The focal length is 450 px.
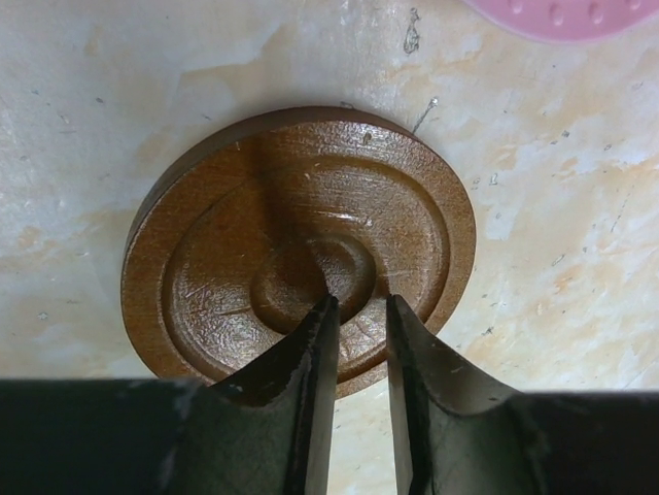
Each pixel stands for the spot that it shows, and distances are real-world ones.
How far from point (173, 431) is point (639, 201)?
196 mm

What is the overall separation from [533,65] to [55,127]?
126 mm

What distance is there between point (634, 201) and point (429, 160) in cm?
10.6

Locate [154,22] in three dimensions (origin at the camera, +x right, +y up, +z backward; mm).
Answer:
(-37, 48, -97)

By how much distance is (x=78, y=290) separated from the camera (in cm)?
12.9

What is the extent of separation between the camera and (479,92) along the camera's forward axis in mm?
126

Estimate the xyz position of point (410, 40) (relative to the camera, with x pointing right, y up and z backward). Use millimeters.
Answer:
(21, 53, -113)

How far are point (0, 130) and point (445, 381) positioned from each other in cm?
10.8

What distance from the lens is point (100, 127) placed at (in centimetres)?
10.7

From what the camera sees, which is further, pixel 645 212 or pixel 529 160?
pixel 645 212

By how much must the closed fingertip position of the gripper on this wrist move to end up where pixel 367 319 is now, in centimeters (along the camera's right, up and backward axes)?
(0.3, -0.5, -0.3)

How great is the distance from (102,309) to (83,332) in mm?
10

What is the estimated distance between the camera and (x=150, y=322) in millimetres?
129

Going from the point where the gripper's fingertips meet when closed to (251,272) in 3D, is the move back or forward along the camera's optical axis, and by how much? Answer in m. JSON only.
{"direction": "back", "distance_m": 0.019}

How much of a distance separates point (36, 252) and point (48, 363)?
41 millimetres

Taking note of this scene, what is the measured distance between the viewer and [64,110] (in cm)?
10.3

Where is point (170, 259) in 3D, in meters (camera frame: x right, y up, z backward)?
(-0.042, -0.003, -0.120)

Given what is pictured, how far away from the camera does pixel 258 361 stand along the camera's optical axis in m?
0.092

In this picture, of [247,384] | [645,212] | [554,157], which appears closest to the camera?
[247,384]

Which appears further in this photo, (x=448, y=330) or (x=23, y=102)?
(x=448, y=330)

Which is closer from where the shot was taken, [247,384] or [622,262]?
[247,384]

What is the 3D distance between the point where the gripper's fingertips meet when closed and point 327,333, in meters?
0.027

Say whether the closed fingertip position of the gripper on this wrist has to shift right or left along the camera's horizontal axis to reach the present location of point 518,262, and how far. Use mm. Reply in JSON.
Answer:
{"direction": "right", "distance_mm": 65}

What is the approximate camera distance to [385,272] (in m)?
0.143

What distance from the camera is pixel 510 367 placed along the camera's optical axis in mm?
215

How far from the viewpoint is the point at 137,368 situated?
151 millimetres

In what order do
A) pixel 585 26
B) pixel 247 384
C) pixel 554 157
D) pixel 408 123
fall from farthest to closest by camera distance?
pixel 554 157
pixel 408 123
pixel 585 26
pixel 247 384
